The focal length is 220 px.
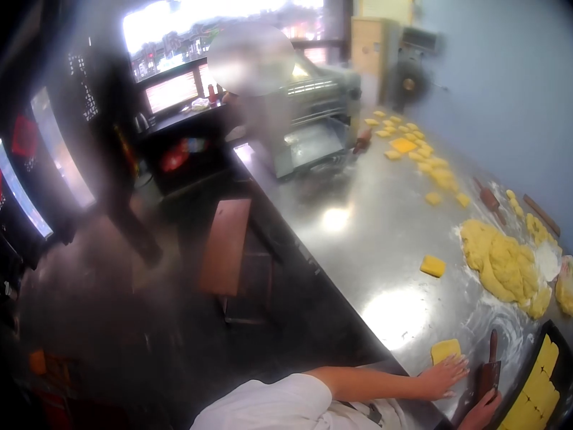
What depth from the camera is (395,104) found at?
1.799 metres

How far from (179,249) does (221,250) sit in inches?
43.29

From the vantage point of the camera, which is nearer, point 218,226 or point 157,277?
point 218,226

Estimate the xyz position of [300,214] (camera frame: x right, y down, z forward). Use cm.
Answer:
(5.1, -0.1, 81.3)

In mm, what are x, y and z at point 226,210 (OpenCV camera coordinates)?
(-313, -23, 1114)

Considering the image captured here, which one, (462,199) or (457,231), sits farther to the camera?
(462,199)

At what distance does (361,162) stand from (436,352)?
85.5 centimetres

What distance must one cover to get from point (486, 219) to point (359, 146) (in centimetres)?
75.5

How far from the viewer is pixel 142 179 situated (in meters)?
2.178

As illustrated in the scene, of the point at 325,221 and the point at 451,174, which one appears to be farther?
the point at 451,174

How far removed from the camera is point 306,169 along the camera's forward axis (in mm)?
948

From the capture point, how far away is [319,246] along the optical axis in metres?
0.719

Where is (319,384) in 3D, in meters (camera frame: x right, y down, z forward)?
(0.047, 0.273, 0.274)

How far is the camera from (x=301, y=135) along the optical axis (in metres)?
0.981

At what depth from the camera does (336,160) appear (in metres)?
0.997

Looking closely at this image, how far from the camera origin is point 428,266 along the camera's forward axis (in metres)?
0.592

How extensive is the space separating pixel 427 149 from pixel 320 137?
65.8cm

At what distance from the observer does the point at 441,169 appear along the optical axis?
0.900m

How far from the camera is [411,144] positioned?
1061 mm

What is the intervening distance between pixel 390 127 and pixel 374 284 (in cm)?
103.6

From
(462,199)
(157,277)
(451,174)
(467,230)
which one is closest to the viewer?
(467,230)

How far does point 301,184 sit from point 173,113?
2070 mm

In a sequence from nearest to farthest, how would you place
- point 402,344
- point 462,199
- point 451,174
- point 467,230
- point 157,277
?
point 402,344 → point 467,230 → point 462,199 → point 451,174 → point 157,277
